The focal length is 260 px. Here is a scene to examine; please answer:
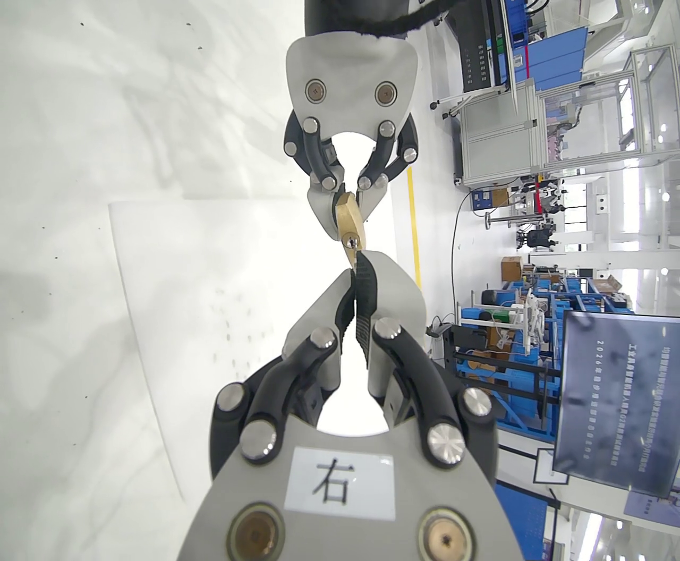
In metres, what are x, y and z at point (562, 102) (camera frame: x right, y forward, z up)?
(2.301, 2.511, 1.757)

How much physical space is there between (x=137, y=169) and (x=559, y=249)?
7.851 metres

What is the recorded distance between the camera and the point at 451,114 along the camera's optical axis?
2.983 m

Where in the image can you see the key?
[350,252]

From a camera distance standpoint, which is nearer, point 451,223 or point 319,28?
point 319,28

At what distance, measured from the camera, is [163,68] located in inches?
8.71

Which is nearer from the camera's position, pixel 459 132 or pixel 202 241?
pixel 202 241

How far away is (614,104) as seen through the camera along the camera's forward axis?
232.3 centimetres

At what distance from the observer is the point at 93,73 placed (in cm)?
18.3

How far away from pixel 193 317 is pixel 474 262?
4.235m

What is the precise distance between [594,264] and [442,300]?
518.8cm

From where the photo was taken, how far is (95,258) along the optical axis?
0.191 metres

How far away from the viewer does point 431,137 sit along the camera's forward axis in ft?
8.560

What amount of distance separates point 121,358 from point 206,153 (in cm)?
21.0

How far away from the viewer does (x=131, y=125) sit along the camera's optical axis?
0.676 ft

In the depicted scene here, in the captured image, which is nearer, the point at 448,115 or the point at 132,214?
the point at 132,214

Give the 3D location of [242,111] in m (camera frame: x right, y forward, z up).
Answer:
(-0.118, 0.281, 0.179)

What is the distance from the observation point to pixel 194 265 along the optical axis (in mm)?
247

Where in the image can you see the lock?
[348,220]
